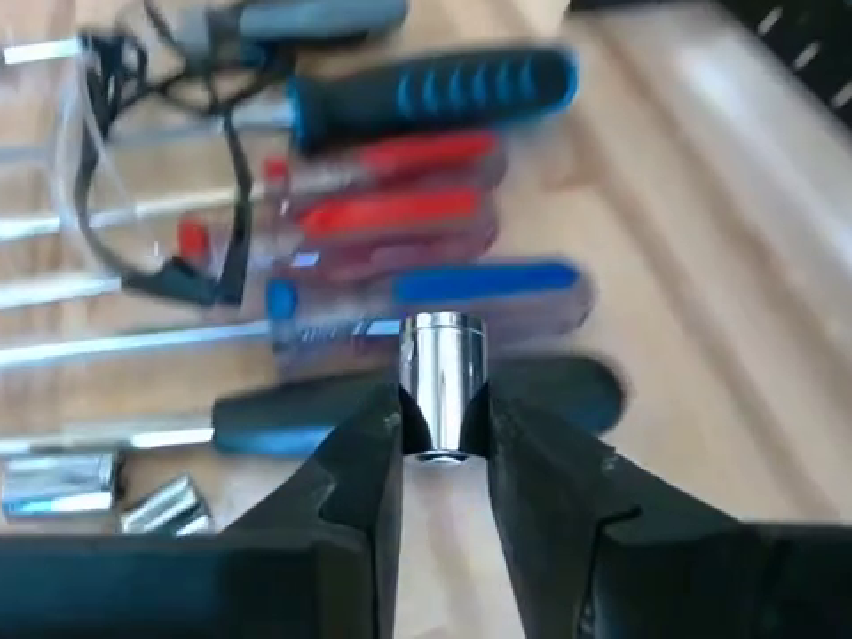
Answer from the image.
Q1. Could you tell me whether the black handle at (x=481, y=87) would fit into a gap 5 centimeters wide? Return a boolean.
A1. true

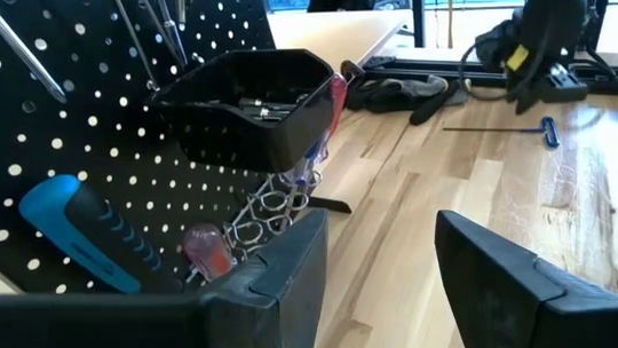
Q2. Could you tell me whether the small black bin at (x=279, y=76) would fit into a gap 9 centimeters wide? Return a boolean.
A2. false

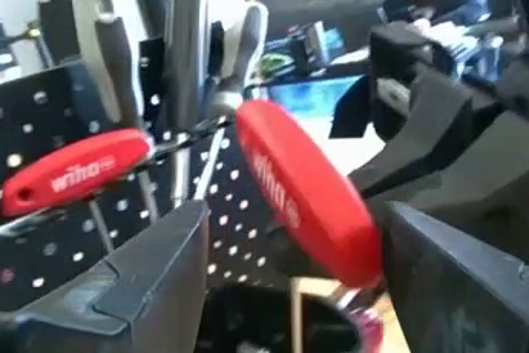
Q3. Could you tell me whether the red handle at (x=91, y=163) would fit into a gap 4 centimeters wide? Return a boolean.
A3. true

